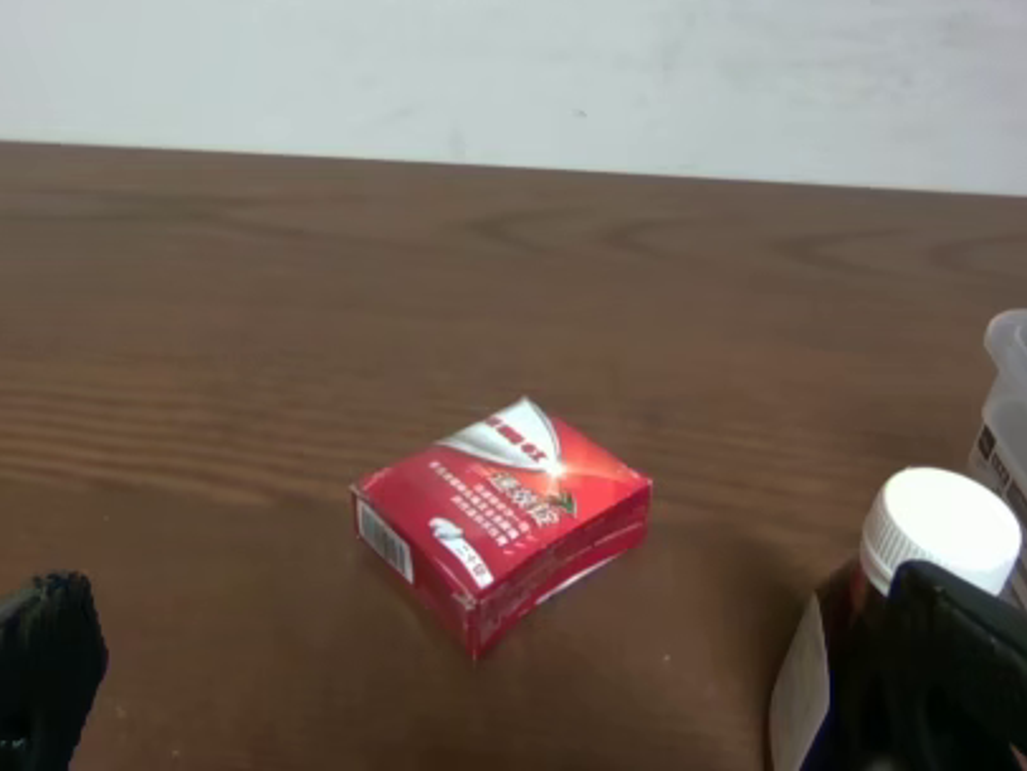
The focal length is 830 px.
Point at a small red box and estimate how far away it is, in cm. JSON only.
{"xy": [502, 514], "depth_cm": 28.0}
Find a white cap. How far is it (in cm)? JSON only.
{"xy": [939, 522], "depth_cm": 18.3}
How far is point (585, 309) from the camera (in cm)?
46.1
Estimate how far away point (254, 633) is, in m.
0.282
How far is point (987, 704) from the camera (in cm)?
6.6
